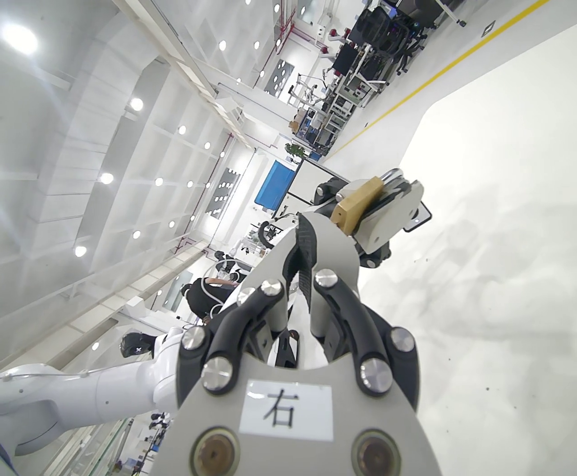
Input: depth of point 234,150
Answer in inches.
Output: In camera coordinates, point 234,150 has a depth of 241.7 in.
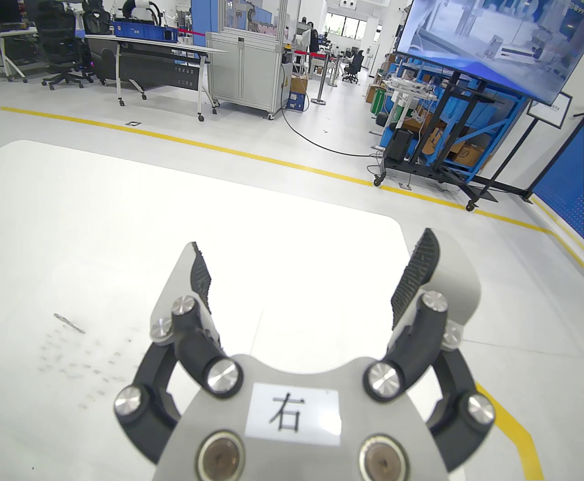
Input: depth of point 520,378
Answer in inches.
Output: In camera coordinates, point 520,378 has a depth of 38.6 in.
